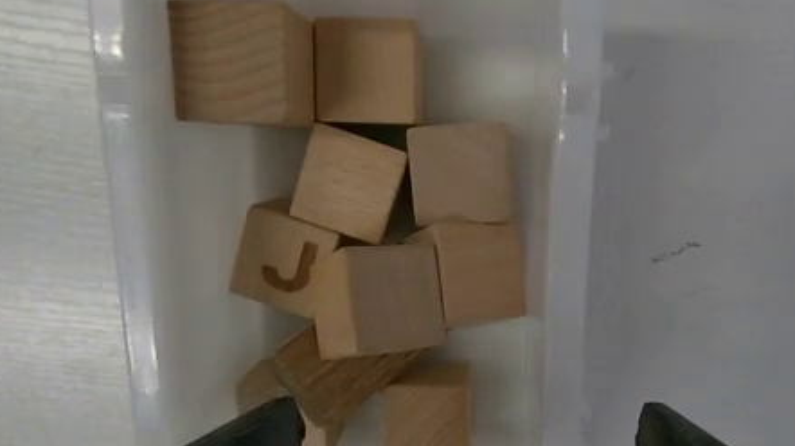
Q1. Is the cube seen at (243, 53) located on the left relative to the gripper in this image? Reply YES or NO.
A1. YES

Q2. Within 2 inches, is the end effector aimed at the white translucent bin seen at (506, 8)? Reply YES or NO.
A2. YES

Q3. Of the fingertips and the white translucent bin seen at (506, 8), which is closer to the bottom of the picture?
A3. the fingertips

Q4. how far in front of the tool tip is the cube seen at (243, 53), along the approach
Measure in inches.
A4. 3.5 inches

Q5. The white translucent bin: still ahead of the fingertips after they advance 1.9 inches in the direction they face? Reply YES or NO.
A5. YES

